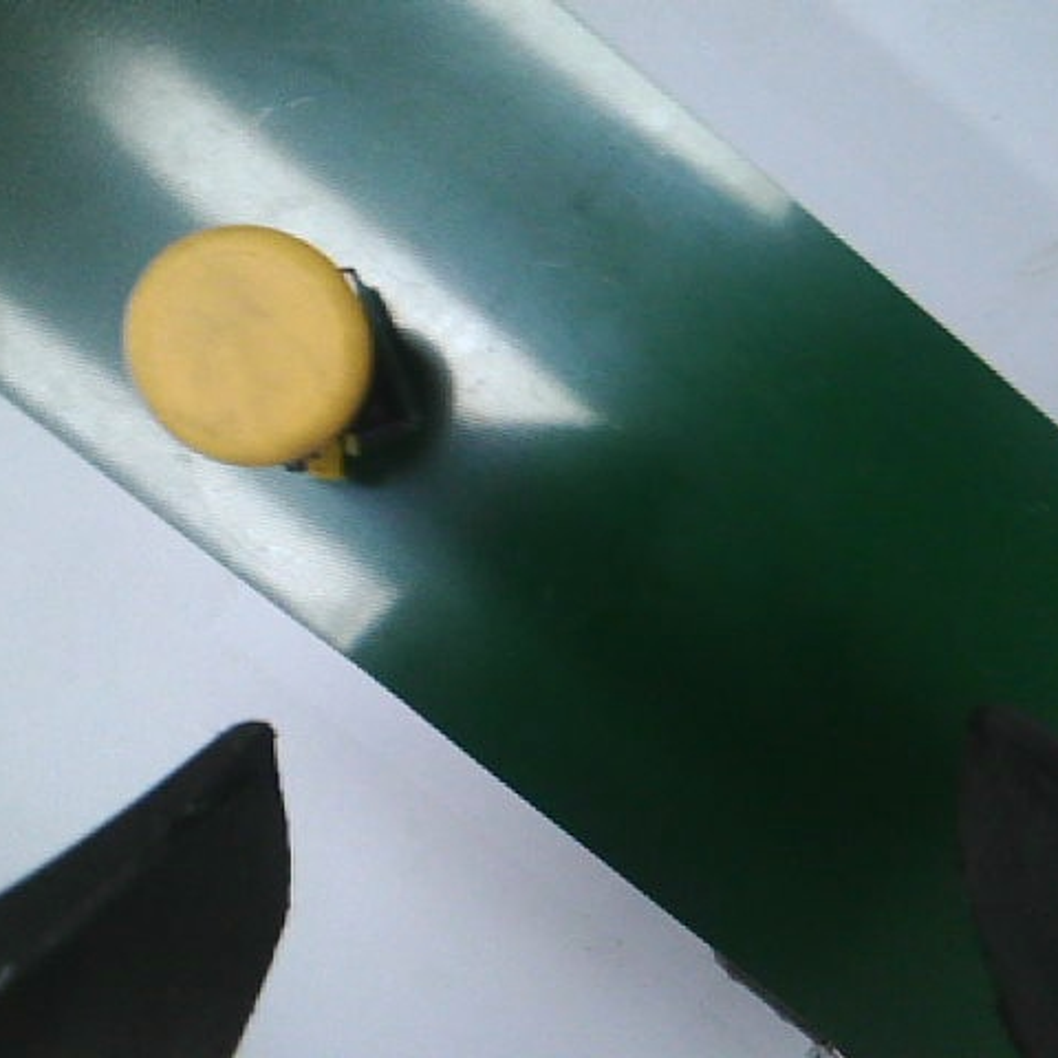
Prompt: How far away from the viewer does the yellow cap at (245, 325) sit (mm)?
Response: Roughly 170 millimeters.

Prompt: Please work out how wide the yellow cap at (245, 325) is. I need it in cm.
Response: Roughly 3.7 centimeters.

